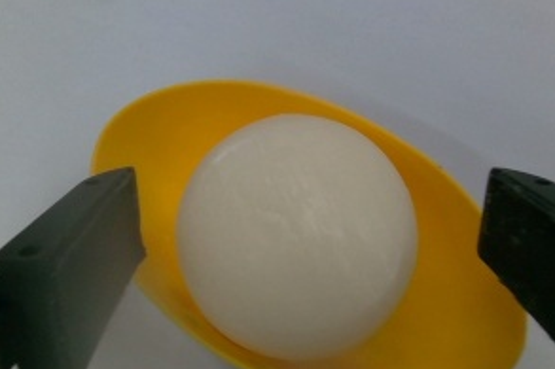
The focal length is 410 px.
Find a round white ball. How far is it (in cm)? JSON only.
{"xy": [298, 235], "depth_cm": 10.1}
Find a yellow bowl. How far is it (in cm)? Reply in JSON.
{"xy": [429, 311], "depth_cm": 11.9}
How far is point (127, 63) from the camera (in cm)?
20.1
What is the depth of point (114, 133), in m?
0.13
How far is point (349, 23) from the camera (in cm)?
19.7
